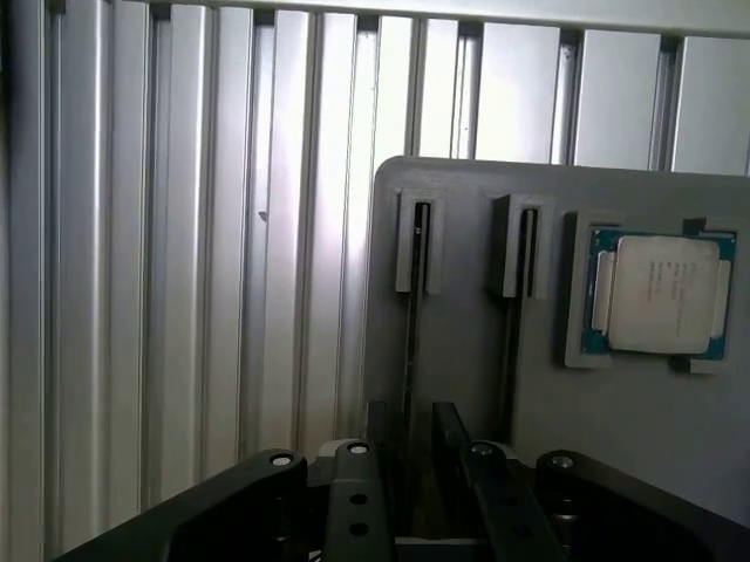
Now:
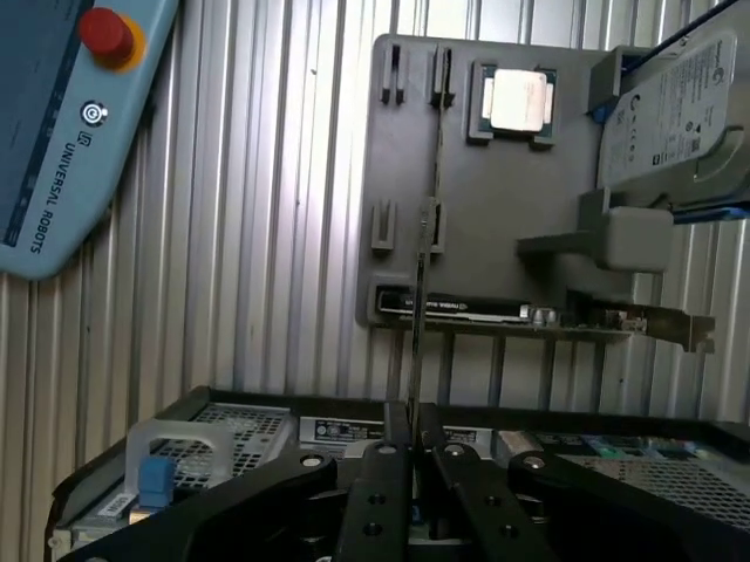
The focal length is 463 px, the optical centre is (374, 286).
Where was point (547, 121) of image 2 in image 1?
[718, 333]
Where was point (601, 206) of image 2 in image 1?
out of view
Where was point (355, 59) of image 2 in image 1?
[341, 201]
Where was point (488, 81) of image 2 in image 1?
[602, 257]
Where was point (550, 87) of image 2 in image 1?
[724, 267]
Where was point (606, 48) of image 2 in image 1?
out of view
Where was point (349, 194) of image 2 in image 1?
hidden
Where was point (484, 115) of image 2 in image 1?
[595, 324]
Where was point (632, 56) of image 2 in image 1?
out of view
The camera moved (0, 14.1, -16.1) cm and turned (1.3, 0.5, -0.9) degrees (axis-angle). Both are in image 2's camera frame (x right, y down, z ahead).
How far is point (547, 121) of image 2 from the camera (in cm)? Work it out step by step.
Same point in image 1: (718, 333)
Lens distortion: small
With the camera's turn undone = (718, 333) rotated by (-1.3, -0.5, 0.9) degrees = (712, 349)
Parallax in y = 349 - 121 = 228 px
Pixels from centre = 349 - 286 = 63 px
Depth = (focal length * move down - pixels from centre * move ahead) / parallax = (463 * 14.1 - 63 * (-16.1)) / 228 = (6528.3 - (-1014.3)) / 228 = 7542.6 / 228 = 33.1 cm
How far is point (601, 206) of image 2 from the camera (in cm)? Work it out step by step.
Same point in image 1: out of view, so can't triangulate
Depth ≈ 30.9 cm
